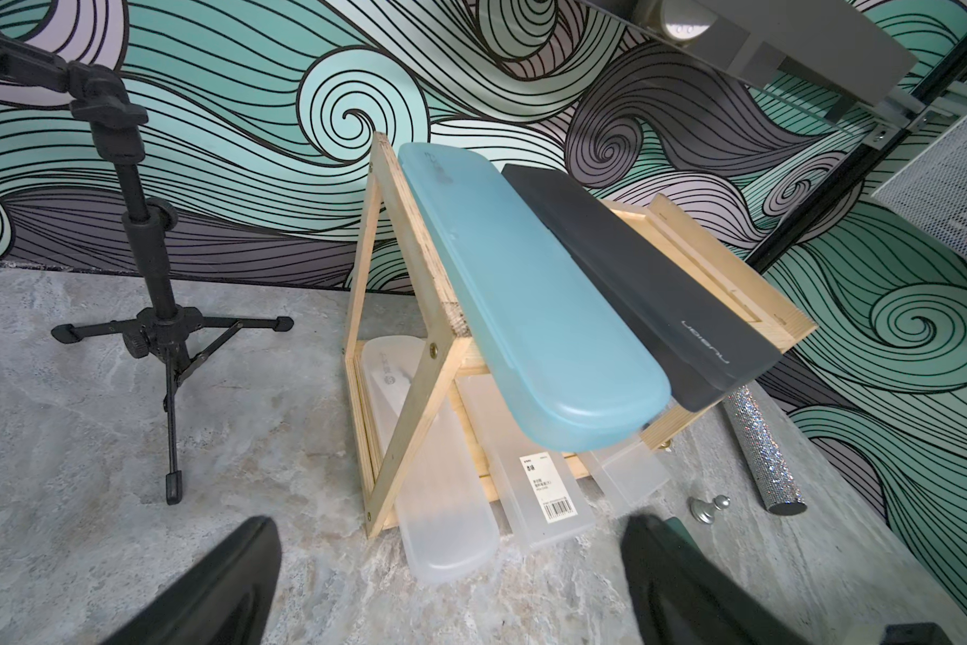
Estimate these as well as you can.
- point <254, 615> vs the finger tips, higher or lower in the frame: lower
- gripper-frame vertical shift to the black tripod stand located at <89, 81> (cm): up by 10.8
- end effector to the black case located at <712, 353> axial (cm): 10.5
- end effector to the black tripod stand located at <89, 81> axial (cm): 14.2
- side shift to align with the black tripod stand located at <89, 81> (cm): left by 17.3
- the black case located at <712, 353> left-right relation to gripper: right
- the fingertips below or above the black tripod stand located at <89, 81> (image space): below
